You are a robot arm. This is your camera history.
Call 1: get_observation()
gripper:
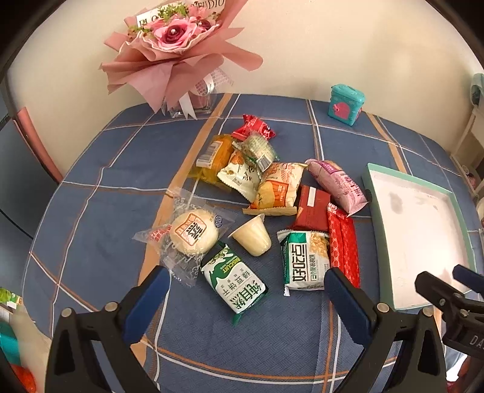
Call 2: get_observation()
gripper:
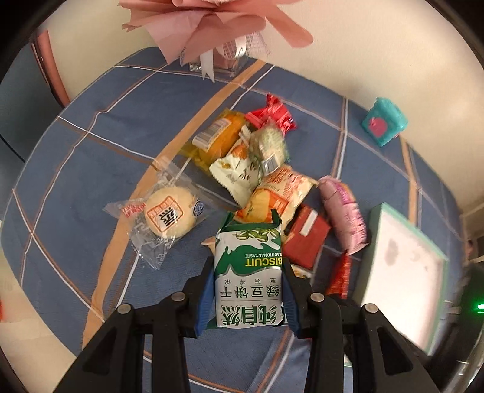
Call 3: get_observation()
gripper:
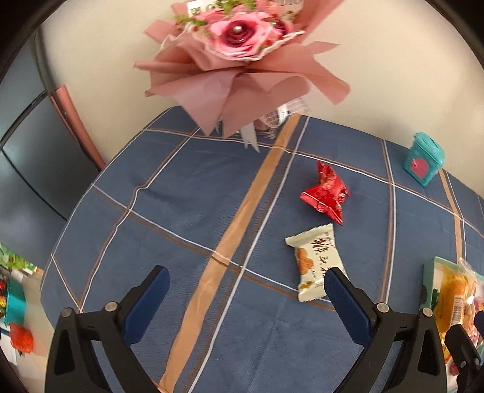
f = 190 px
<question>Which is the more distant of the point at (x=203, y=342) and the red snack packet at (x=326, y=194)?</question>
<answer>red snack packet at (x=326, y=194)</answer>
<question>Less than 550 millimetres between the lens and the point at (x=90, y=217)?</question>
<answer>yes</answer>
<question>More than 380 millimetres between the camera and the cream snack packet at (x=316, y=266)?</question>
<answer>no</answer>
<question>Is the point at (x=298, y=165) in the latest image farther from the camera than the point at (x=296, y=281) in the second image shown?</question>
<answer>yes</answer>
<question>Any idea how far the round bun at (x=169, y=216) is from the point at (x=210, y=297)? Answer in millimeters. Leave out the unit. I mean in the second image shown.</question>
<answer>92</answer>
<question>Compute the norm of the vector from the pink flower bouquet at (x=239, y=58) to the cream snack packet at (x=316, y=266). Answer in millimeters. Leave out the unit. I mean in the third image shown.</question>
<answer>264</answer>
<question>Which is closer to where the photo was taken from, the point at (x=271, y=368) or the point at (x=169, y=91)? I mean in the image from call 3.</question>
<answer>point at (x=271, y=368)</answer>
